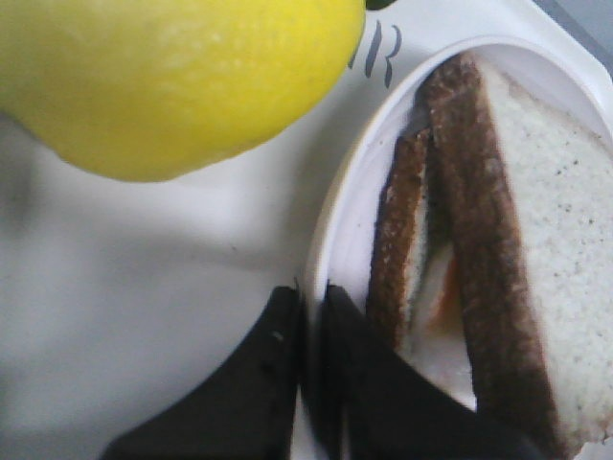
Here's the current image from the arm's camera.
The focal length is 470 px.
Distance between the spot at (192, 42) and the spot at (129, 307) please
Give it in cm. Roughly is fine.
8
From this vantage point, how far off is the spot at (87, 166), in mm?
107
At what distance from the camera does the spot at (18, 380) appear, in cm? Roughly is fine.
11
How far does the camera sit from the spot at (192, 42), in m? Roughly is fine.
0.08
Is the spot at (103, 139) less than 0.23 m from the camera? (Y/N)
Y
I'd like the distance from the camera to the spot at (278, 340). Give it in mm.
91
